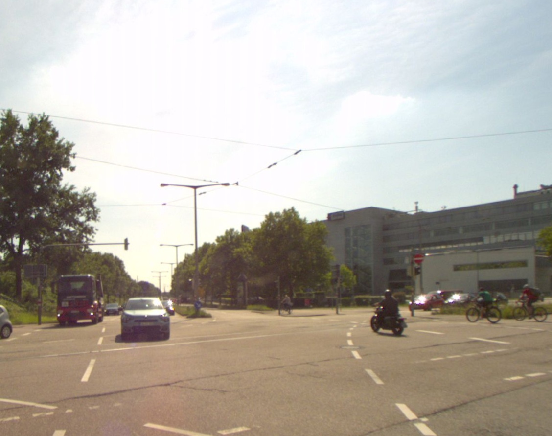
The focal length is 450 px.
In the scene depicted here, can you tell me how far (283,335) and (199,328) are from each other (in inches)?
213

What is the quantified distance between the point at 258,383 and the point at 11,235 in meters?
45.5

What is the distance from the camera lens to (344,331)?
19.1m

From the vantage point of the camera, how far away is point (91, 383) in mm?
7519

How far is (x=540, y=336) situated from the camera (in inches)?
695

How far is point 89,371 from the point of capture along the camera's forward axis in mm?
8731

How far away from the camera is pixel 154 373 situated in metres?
8.51

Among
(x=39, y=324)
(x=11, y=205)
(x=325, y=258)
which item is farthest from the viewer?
(x=325, y=258)

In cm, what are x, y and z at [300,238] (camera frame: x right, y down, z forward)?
(293, 336, 7448)

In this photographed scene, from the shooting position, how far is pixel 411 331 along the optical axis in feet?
53.7

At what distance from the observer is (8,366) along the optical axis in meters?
9.14

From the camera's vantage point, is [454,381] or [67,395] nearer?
[67,395]

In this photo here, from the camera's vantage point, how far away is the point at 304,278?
236ft

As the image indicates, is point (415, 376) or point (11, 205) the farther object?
point (11, 205)

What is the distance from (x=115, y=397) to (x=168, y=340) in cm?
865

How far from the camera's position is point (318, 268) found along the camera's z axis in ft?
235

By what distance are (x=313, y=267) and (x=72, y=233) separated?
3999 centimetres

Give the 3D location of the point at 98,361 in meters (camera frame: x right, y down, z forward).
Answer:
(-4.45, 3.55, 10.28)

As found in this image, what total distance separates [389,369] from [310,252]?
67.2 m

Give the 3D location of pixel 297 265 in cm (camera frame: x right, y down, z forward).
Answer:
(263, 736, 7122)

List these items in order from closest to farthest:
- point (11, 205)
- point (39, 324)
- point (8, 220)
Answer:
1. point (39, 324)
2. point (8, 220)
3. point (11, 205)

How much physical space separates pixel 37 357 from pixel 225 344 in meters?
5.92
